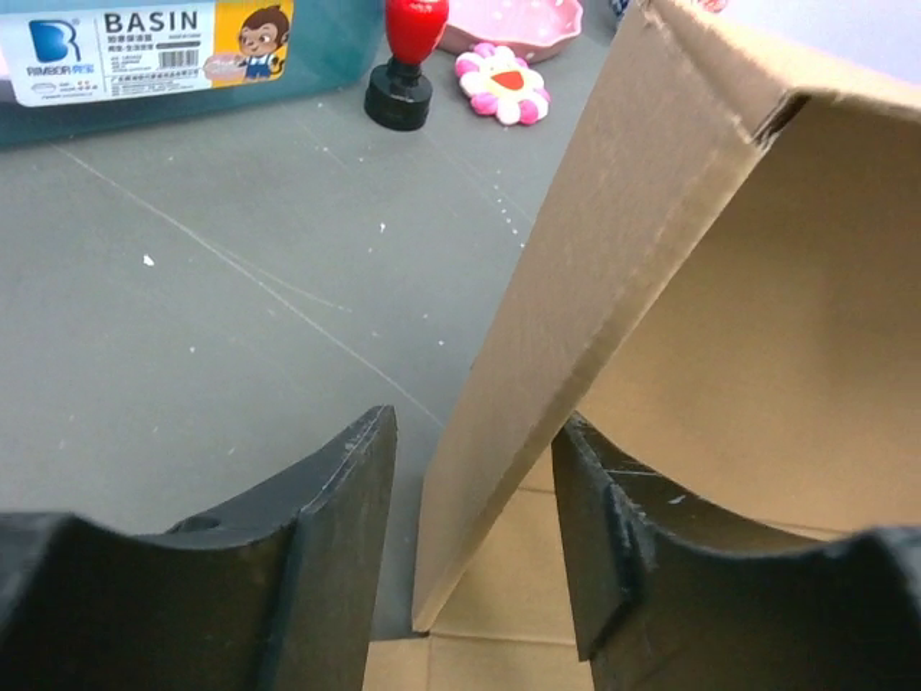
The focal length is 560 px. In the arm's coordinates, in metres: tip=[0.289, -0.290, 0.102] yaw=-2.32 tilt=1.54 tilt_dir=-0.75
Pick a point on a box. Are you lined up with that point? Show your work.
Box: at (714, 288)
Where the gripper would land if it went straight down: (471, 418)
Error right in the image: about 0.065 m
Error up in the image: about 0.037 m
Image right, in the arm's axes = (cos(yaw), sin(yaw)) = (cos(-2.32), sin(-2.32)) = (-0.681, -0.732)
Image up, in the arm's axes = (-sin(yaw), cos(yaw)) = (0.732, -0.681)
Move = error right * image right + error up * image up = 0.065 * (-0.681, -0.732) + 0.037 * (0.732, -0.681) = (-0.017, -0.073) m
New position = tip + move = (0.289, -0.290) + (-0.017, -0.073) = (0.272, -0.363) m
Distance to move = sqrt((-0.017)^2 + (-0.073)^2) = 0.075 m
Lined up (within 0.02 m)? 0.075 >= 0.02, so no
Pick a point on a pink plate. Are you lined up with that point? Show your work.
Pink plate: at (536, 28)
Where the gripper would land if it went straight down: (471, 418)
Error right in the image: about 0.069 m
Error up in the image: about 0.427 m
Image right, in the arm's axes = (cos(yaw), sin(yaw)) = (cos(-2.32), sin(-2.32)) = (-0.681, -0.732)
Image up, in the arm's axes = (-sin(yaw), cos(yaw)) = (0.732, -0.681)
Move = error right * image right + error up * image up = 0.069 * (-0.681, -0.732) + 0.427 * (0.732, -0.681) = (0.266, -0.341) m
New position = tip + move = (0.289, -0.290) + (0.266, -0.341) = (0.555, -0.631) m
Distance to move = sqrt(0.266^2 + (-0.341)^2) = 0.432 m
Lined up (within 0.02 m)? 0.432 >= 0.02, so no
